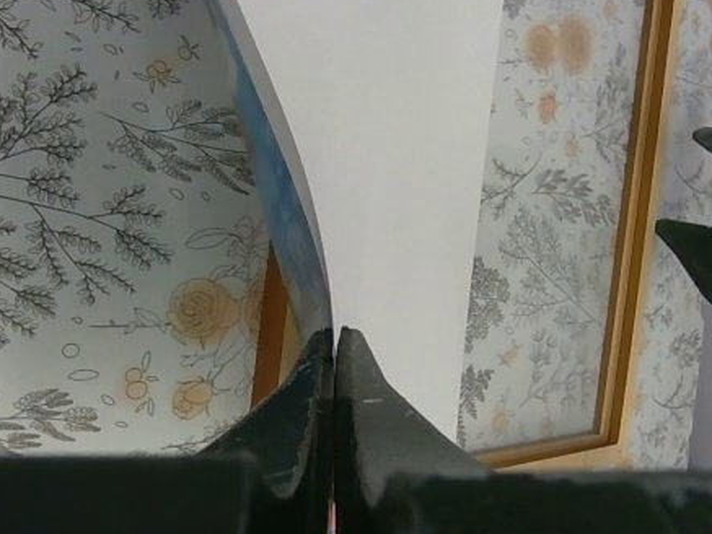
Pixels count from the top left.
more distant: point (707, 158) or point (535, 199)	point (707, 158)
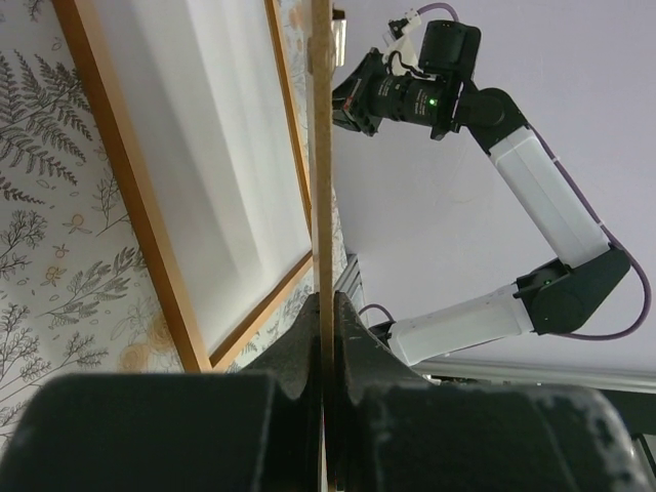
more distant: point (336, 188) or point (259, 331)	point (336, 188)
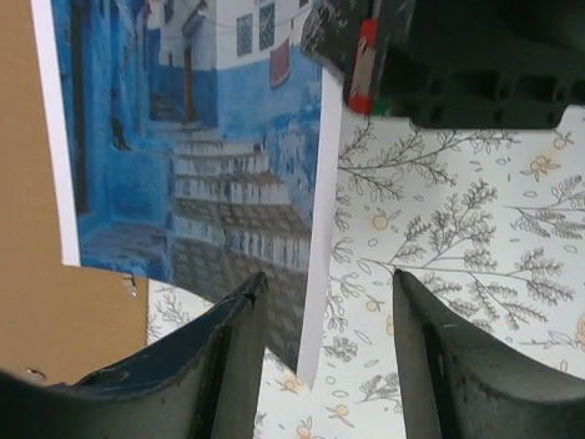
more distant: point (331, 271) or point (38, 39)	point (38, 39)
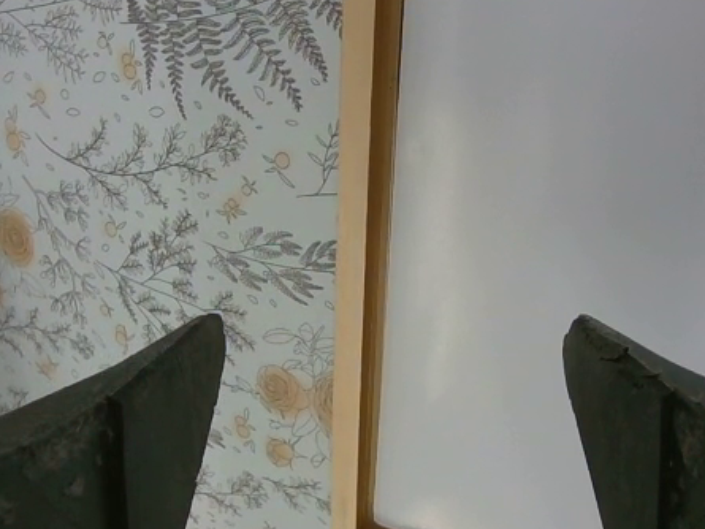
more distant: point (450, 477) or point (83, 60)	point (83, 60)
